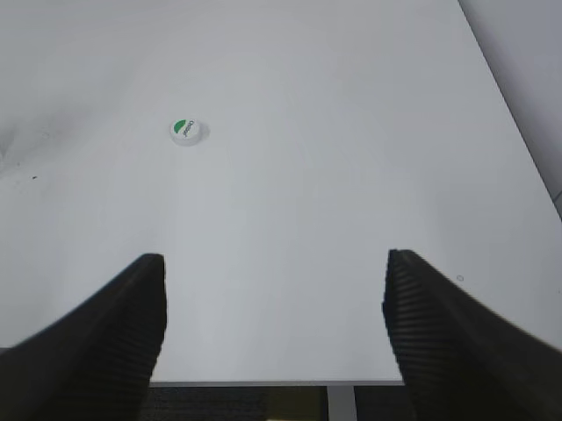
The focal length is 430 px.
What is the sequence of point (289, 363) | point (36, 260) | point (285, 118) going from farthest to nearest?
point (285, 118) > point (36, 260) > point (289, 363)

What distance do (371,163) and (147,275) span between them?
1.193 ft

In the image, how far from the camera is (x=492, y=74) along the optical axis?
20.93 inches

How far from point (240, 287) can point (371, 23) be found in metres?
0.41

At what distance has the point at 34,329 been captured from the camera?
1.095 ft

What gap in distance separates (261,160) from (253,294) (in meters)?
0.14

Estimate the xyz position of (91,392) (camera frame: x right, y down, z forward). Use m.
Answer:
(-0.033, 0.034, 0.076)

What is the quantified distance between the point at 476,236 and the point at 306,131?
198 mm

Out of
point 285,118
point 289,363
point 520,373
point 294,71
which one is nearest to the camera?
point 520,373

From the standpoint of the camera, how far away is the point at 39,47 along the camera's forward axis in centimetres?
52.8

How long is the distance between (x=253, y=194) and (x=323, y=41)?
0.26 meters

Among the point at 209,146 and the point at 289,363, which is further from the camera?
the point at 209,146

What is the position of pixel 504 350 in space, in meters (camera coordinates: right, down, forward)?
(0.037, 0.026, 0.073)

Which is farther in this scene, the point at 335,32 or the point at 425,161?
the point at 335,32

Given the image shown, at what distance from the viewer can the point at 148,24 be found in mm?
562

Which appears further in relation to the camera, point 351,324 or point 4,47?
point 4,47

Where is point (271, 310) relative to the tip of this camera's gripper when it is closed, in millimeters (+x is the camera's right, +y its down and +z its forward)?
(-8, 69, 228)

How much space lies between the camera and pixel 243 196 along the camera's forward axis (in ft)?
1.35

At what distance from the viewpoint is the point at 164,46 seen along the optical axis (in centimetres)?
53.8

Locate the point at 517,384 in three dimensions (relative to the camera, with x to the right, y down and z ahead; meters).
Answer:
(0.034, 0.027, 0.063)

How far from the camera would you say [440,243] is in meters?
0.39

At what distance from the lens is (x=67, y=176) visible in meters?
0.42

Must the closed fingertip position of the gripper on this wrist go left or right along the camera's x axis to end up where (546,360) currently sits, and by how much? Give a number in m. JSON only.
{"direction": "right", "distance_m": 0.044}

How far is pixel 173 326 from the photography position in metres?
0.34

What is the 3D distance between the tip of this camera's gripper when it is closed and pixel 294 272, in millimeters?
252

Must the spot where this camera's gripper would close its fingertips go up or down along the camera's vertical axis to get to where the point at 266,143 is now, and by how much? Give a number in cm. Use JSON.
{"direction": "up", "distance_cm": 7.9}

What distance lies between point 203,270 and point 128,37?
343 millimetres
